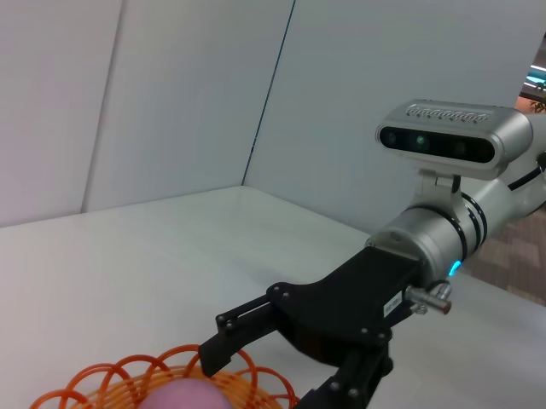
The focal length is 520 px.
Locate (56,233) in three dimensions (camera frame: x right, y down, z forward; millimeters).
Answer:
(-216, 28, 537)

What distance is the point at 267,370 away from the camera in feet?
1.220

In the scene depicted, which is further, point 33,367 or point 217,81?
point 217,81

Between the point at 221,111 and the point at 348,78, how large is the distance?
22.9 cm

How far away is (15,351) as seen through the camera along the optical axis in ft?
1.146

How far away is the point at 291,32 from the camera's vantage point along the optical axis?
90.8cm

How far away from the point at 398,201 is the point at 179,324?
528 millimetres

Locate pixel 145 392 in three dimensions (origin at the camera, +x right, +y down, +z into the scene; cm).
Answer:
(-7.2, 11.1, 31.1)

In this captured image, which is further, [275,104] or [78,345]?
[275,104]

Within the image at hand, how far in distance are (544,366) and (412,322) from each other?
0.480 feet

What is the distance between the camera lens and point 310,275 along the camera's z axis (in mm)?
622

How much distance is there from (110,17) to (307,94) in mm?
429

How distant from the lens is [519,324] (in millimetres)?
666

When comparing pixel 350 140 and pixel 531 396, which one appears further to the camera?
pixel 350 140

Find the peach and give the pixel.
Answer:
(183, 399)

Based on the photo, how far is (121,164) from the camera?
641mm

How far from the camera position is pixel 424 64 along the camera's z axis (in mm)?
824

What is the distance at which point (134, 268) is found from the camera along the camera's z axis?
51.0cm
